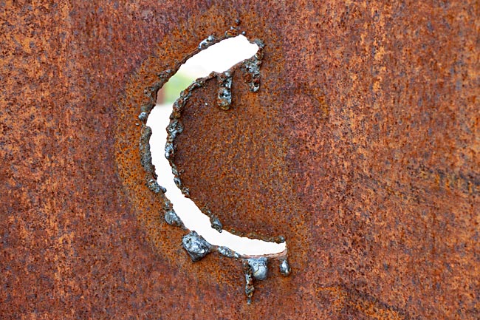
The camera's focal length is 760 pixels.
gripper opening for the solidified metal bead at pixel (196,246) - 0.010 metres.
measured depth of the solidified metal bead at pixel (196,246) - 0.269 metres.
